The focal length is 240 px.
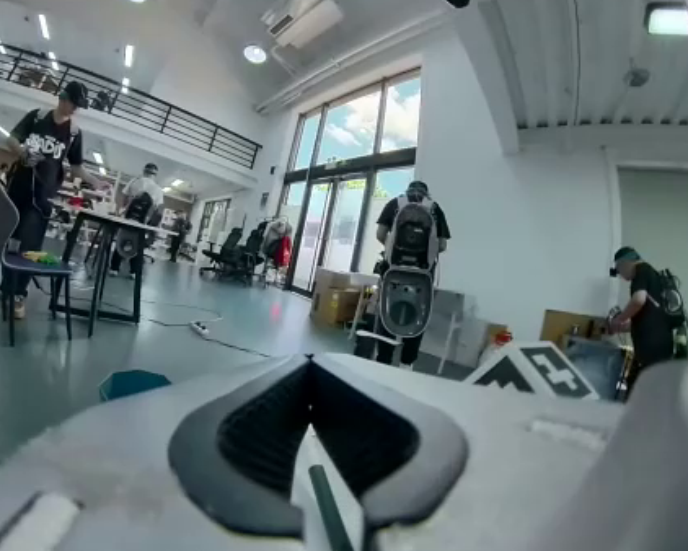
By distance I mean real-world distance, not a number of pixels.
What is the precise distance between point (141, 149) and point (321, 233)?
411.6cm

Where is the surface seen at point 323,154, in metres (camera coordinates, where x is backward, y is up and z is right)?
(-4.554, 2.460, -0.363)

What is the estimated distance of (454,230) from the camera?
2.70 m

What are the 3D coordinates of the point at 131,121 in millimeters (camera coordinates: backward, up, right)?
(-3098, 2945, -4194)

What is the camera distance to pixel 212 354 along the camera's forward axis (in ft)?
4.81

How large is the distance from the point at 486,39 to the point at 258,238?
4.37 metres

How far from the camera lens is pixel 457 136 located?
264.3 cm

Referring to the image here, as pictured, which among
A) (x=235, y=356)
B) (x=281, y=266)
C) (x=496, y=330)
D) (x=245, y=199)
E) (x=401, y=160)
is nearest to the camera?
(x=235, y=356)

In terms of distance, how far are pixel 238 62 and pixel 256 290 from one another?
19.161ft

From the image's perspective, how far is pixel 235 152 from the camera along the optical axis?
5134mm

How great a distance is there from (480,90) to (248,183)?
5.17m

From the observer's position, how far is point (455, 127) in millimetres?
2648

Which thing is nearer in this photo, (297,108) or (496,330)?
(496,330)

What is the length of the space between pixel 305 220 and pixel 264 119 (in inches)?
138.72

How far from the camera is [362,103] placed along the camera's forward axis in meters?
3.96

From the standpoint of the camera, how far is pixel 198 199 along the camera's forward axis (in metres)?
5.91

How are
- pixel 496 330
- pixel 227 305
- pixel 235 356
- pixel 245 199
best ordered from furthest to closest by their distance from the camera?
pixel 245 199, pixel 227 305, pixel 496 330, pixel 235 356

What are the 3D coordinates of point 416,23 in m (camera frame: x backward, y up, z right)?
(-2.472, 3.627, 1.280)

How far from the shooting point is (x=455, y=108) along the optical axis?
2621 millimetres

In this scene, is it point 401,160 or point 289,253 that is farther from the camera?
point 289,253

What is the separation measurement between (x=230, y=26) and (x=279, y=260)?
217.87 inches

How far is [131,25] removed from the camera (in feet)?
7.72

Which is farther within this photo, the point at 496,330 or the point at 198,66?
the point at 198,66
